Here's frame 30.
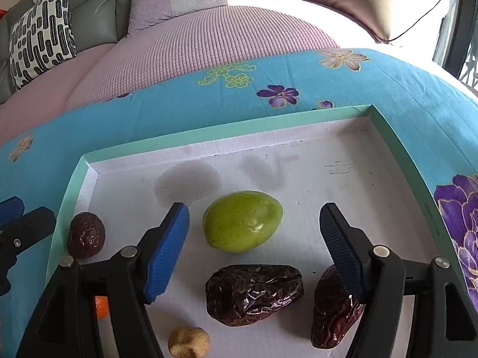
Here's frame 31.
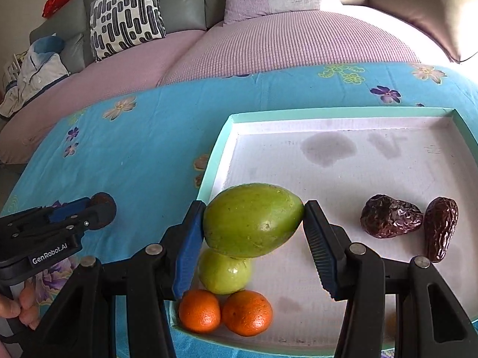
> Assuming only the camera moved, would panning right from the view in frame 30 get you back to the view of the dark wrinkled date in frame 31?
no
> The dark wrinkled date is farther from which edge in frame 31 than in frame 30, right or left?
left
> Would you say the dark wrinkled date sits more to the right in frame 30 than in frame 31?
no
